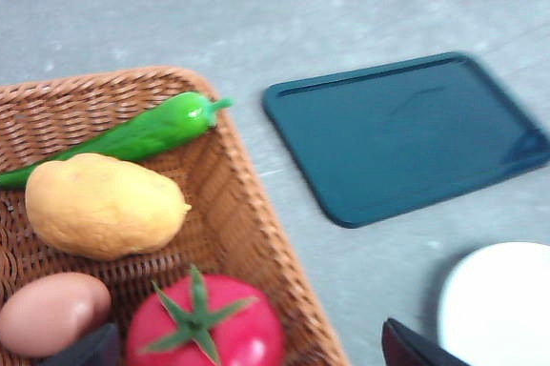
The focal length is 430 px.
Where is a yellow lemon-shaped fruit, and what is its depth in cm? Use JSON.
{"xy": [97, 207], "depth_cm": 24.9}
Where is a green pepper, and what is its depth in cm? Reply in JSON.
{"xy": [184, 116], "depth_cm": 28.6}
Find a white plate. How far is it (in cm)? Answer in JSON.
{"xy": [494, 314], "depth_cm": 32.4}
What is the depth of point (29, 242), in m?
0.291
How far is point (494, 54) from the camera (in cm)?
50.6
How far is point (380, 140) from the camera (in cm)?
40.3
